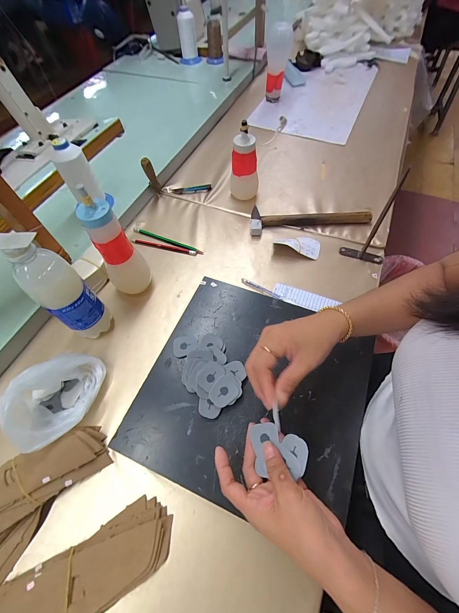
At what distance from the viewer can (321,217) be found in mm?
560

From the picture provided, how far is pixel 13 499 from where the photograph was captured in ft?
1.040

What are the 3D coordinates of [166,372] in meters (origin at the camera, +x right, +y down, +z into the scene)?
(-0.094, 0.098, 0.397)

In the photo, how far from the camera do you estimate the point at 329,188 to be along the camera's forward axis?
64.5 cm

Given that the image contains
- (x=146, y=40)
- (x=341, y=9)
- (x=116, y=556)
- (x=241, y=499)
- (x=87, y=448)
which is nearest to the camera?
(x=241, y=499)

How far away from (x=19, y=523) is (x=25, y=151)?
776 millimetres

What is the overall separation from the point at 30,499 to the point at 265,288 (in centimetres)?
43.4

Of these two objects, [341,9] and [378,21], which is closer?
[341,9]

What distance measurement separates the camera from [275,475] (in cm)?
27.3

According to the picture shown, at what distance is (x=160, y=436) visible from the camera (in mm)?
355

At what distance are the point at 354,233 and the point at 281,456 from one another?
0.459m

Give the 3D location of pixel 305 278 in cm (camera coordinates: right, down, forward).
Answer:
(14.6, -5.3, 51.2)

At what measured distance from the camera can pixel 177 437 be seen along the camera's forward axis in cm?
35.5

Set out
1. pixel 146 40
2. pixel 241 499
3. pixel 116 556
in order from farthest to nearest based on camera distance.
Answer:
pixel 146 40 > pixel 116 556 > pixel 241 499

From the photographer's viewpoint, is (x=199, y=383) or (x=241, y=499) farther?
(x=199, y=383)

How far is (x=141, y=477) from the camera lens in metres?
0.354

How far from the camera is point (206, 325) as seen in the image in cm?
43.8

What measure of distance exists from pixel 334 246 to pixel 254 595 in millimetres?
540

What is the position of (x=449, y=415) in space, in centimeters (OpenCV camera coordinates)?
(16.2, 8.0, 19.6)

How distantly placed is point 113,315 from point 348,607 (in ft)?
1.522

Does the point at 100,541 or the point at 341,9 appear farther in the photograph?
the point at 341,9

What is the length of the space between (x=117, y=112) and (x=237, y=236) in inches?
37.43

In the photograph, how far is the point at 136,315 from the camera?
48.3 centimetres
